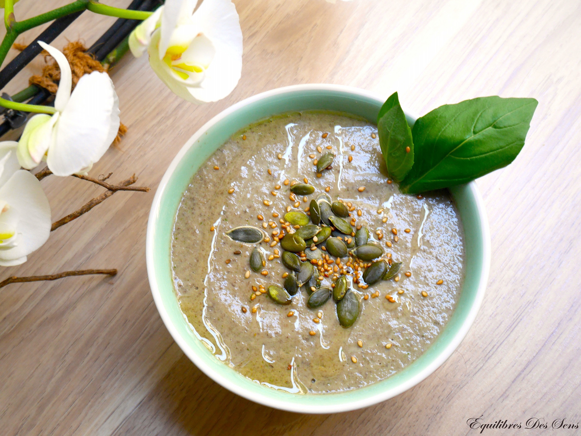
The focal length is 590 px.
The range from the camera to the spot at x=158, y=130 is 30.1 centimeters.
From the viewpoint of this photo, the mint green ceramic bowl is 26.7 centimeters away.
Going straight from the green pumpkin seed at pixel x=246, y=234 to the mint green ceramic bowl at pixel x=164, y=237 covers 3.7 centimeters.
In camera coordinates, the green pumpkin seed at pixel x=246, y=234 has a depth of 26.7 centimeters.
